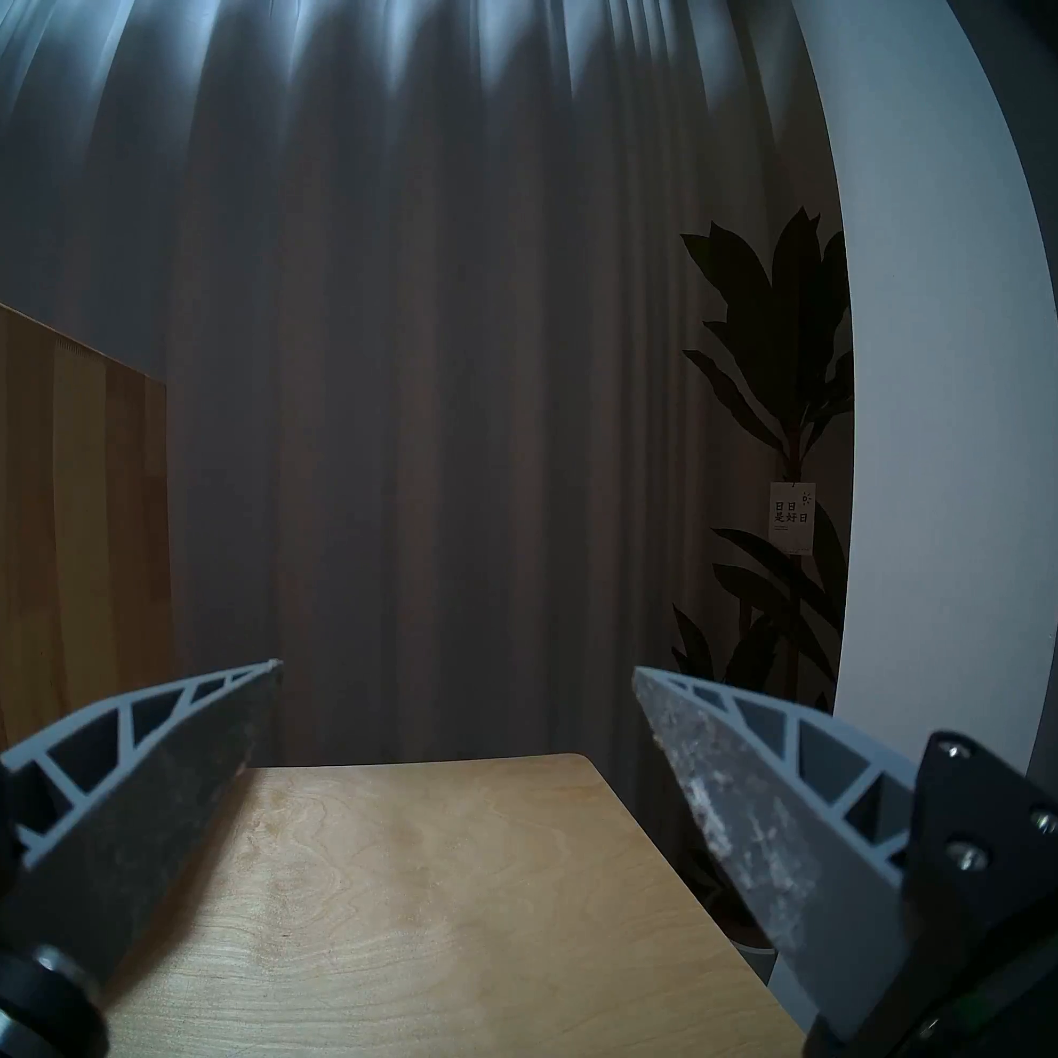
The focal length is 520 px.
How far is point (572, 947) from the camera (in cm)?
29.6
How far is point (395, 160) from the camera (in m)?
1.009
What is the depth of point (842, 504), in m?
1.048
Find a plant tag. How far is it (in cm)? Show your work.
Pixel: (790, 497)
Endpoints: (790, 554), (793, 482)
Apparent size = √((793 − 790)² + (554 − 482)²) = 72 px
True size ≈ 12.5 cm
Distance from the camera = focal length × true size ÷ apparent size = 520 × 12.5 ÷ 72 = 90.3 cm
